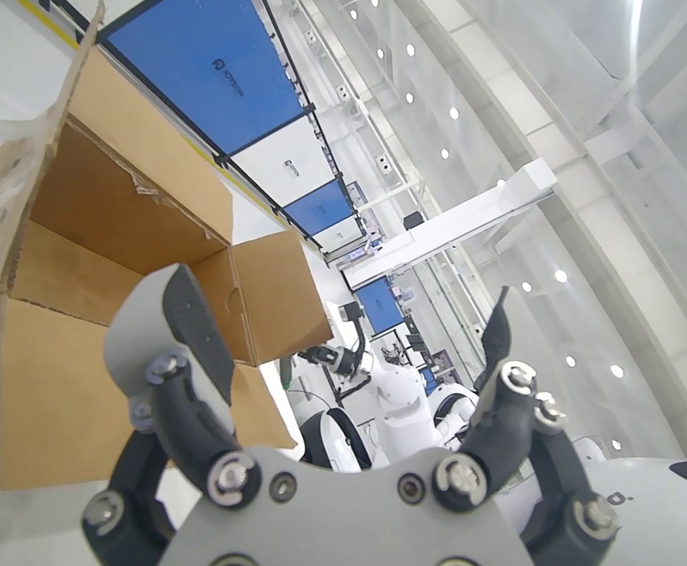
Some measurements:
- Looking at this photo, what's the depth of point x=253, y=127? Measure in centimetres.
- Estimated at 295.9 centimetres.
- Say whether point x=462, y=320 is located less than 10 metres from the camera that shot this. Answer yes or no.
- Yes.
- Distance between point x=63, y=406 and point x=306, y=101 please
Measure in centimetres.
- It's about 335.7 centimetres.
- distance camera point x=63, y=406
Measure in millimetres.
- Point x=63, y=406 sits about 179 millimetres away.
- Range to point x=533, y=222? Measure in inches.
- It's 285.4 inches away.
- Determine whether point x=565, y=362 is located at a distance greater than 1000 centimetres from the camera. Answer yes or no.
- No.
